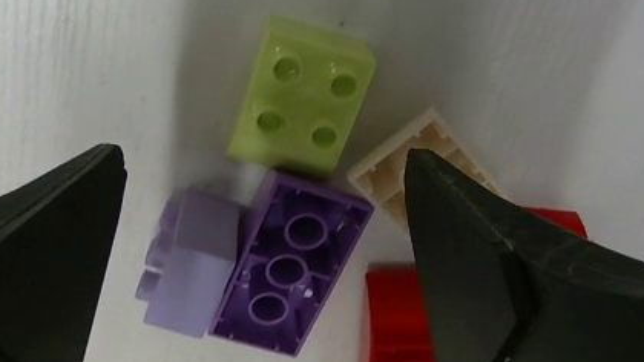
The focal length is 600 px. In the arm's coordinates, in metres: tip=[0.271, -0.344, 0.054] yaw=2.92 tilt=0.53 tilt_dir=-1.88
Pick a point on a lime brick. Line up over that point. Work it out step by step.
Lime brick: pixel (302, 91)
Spot straight below the gripper: (260, 126)
Gap right in the picture ≈ 0.012 m
Gap up in the picture ≈ 0.011 m
Picture right, in the arm's axes = (cos(yaw), sin(yaw)) = (cos(2.92), sin(2.92)) = (-0.976, 0.220)
Picture up, in the arm's axes = (-sin(yaw), cos(yaw)) = (-0.220, -0.976)
Move = gap right × picture right + gap up × picture up = 0.012 × (-0.976, 0.220) + 0.011 × (-0.220, -0.976) = (-0.014, -0.008) m
New position = tip + move = (0.271, -0.344) + (-0.014, -0.008) = (0.257, -0.352) m
Length of the move = √((-0.014)² + (-0.008)²) = 0.016 m
Lined up to begin with (within 0.02 m)? 0.016 < 0.02, so yes
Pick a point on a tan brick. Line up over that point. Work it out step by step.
Tan brick: pixel (385, 172)
Spot straight below the gripper: (260, 126)
Gap right in the picture ≈ 0.036 m
Gap up in the picture ≈ -0.016 m
Picture right, in the arm's axes = (cos(yaw), sin(yaw)) = (cos(2.92), sin(2.92)) = (-0.976, 0.220)
Picture up, in the arm's axes = (-sin(yaw), cos(yaw)) = (-0.220, -0.976)
Move = gap right × picture right + gap up × picture up = 0.036 × (-0.976, 0.220) + (-0.016) × (-0.220, -0.976) = (-0.032, 0.024) m
New position = tip + move = (0.271, -0.344) + (-0.032, 0.024) = (0.239, -0.320) m
Length of the move = √((-0.032)² + 0.024²) = 0.040 m
Lined up to begin with (within 0.02 m)? 0.040 ≥ 0.02, so no
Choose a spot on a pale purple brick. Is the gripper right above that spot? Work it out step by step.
Pale purple brick: pixel (190, 261)
Spot straight below the gripper: (260, 126)
Gap right in the picture ≈ -0.021 m
Gap up in the picture ≈ -0.039 m
Picture right, in the arm's axes = (cos(yaw), sin(yaw)) = (cos(2.92), sin(2.92)) = (-0.976, 0.220)
Picture up, in the arm's axes = (-sin(yaw), cos(yaw)) = (-0.220, -0.976)
Move = gap right × picture right + gap up × picture up = -0.021 × (-0.976, 0.220) + (-0.039) × (-0.220, -0.976) = (0.029, 0.033) m
New position = tip + move = (0.271, -0.344) + (0.029, 0.033) = (0.300, -0.311) m
Length of the move = √(0.029² + 0.033²) = 0.044 m
Lined up (within 0.02 m)? 0.044 ≥ 0.02, so no
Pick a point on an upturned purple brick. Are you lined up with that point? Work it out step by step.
Upturned purple brick: pixel (292, 261)
Spot straight below the gripper: (260, 126)
Gap right in the picture ≈ 0.009 m
Gap up in the picture ≈ -0.048 m
Picture right, in the arm's axes = (cos(yaw), sin(yaw)) = (cos(2.92), sin(2.92)) = (-0.976, 0.220)
Picture up, in the arm's axes = (-sin(yaw), cos(yaw)) = (-0.220, -0.976)
Move = gap right × picture right + gap up × picture up = 0.009 × (-0.976, 0.220) + (-0.048) × (-0.220, -0.976) = (0.002, 0.049) m
New position = tip + move = (0.271, -0.344) + (0.002, 0.049) = (0.273, -0.295) m
Length of the move = √(0.002² + 0.049²) = 0.049 m
Lined up (within 0.02 m)? 0.049 ≥ 0.02, so no
